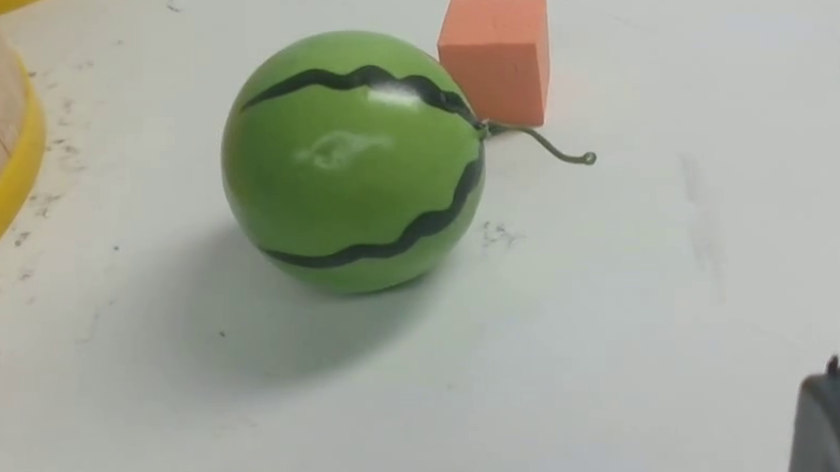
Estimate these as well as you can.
To fit around the green watermelon ball, the fingers should spread 7.3 cm.
Measured from the camera, the green watermelon ball is 25.3 cm away.
